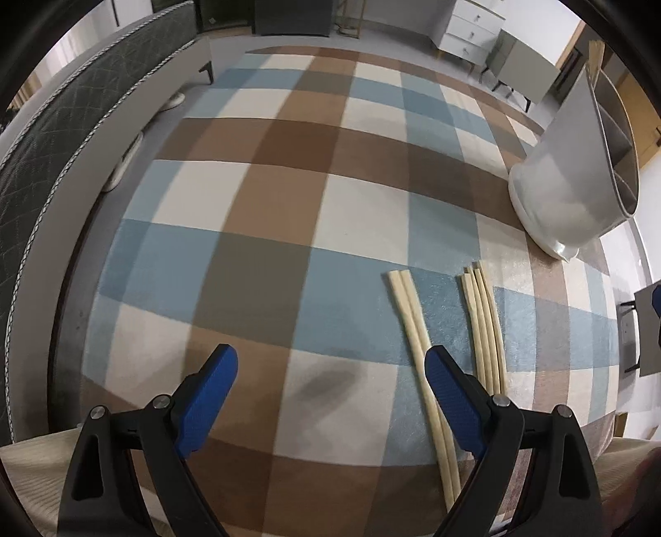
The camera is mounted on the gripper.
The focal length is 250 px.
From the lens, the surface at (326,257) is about 6.2 inches away.
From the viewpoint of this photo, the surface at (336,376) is 5.3 inches away.
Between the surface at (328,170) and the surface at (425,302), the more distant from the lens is the surface at (328,170).
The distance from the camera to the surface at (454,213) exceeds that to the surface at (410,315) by 1.3 inches.
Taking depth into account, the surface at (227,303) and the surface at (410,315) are 4.3 inches apart.
